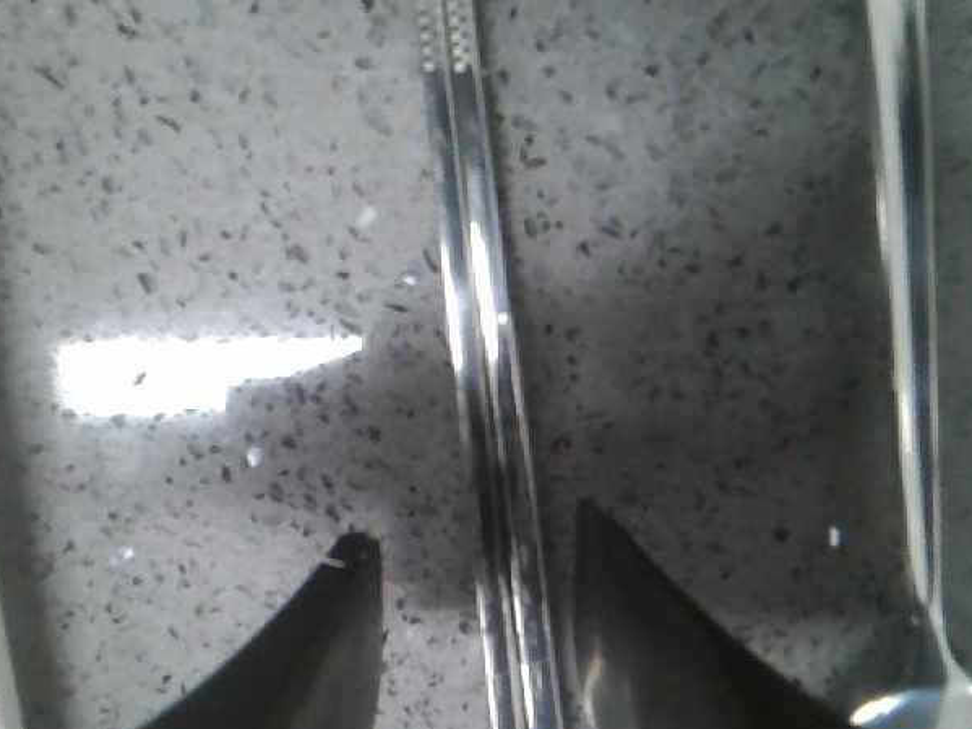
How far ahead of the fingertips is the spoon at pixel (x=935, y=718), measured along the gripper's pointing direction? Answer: Approx. 1.2 centimeters.
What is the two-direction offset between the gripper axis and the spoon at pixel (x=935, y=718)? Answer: Move the gripper 7.8 centimeters right and 3.4 centimeters down.
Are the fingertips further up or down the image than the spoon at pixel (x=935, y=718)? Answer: The fingertips are further up in the image.
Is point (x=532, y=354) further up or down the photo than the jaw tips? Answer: Point (x=532, y=354) is further up in the photo.
